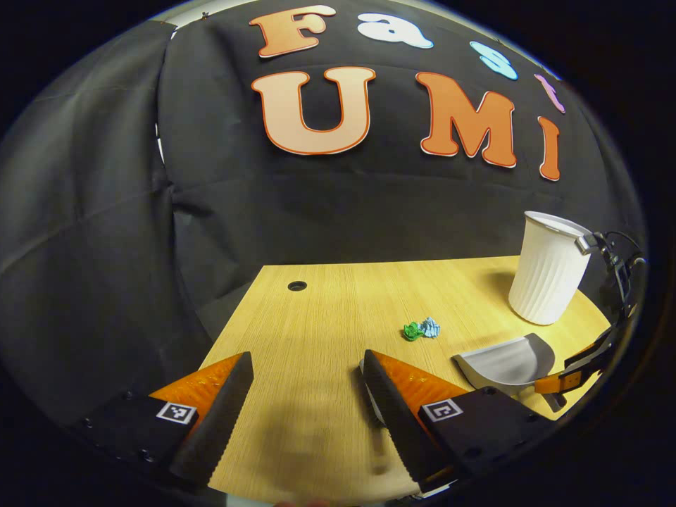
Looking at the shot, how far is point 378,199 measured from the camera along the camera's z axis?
1.944 feet

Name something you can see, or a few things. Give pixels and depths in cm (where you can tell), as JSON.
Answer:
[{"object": "dustpan", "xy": [508, 363]}, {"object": "garbage bin", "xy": [548, 278]}, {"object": "trash", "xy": [425, 327], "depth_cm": 41.4}]

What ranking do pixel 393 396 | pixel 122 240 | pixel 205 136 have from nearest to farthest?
1. pixel 393 396
2. pixel 122 240
3. pixel 205 136

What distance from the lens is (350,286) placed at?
0.584 metres

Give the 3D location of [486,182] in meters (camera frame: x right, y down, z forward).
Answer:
(0.490, -0.253, 0.568)

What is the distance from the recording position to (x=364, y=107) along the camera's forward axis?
47.8 cm

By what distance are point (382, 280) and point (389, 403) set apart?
20.80 inches

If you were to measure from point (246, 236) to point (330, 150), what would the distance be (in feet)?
1.181

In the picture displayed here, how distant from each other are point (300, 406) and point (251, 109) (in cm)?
79.8

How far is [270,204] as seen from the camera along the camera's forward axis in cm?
59.0

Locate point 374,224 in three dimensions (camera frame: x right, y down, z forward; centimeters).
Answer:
(10.7, -9.4, 62.5)

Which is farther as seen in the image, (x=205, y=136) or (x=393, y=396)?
(x=205, y=136)

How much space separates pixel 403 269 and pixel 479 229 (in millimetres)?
313

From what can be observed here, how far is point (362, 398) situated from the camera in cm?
27.3

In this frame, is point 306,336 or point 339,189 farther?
point 339,189

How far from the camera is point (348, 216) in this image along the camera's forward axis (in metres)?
0.614

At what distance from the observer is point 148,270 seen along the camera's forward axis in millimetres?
393

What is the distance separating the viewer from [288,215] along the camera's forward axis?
608 mm
